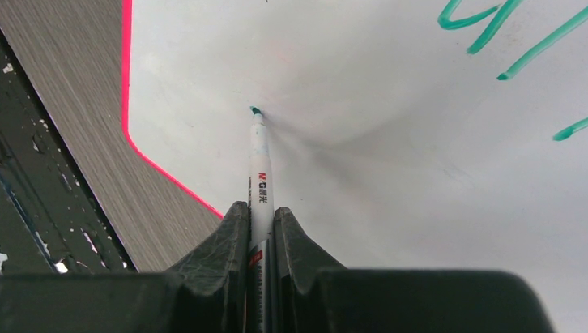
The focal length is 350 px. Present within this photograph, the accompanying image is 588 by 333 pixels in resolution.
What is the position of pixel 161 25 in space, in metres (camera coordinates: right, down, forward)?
(-0.064, -0.068, 0.166)

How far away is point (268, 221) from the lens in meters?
0.128

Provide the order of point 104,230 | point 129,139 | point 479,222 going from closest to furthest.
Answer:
point 479,222
point 129,139
point 104,230

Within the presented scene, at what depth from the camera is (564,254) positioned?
14.8 cm

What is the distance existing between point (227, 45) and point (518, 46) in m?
0.109

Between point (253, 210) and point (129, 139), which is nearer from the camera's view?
point (253, 210)

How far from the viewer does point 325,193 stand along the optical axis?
19.4cm

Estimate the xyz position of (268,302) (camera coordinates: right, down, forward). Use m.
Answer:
(-0.008, 0.040, 0.101)

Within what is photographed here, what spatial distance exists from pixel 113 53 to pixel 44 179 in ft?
0.413

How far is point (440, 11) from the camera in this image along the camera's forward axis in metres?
0.111

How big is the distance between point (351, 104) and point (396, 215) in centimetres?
6.4

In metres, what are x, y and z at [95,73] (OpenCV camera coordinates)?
(-0.168, -0.079, 0.285)

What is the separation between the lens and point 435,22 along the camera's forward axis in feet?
0.373

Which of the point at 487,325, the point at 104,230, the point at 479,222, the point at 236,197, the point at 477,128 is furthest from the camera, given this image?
the point at 104,230

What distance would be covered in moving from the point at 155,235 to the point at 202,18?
20.4 centimetres

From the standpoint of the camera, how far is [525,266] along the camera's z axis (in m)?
0.162

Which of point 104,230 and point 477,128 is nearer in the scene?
point 477,128

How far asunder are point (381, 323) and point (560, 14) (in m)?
0.107

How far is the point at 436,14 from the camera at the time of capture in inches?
4.40

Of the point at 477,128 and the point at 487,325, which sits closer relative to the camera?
the point at 487,325

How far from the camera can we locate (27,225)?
0.291 metres

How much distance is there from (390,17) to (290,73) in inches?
1.96

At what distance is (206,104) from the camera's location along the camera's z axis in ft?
0.630
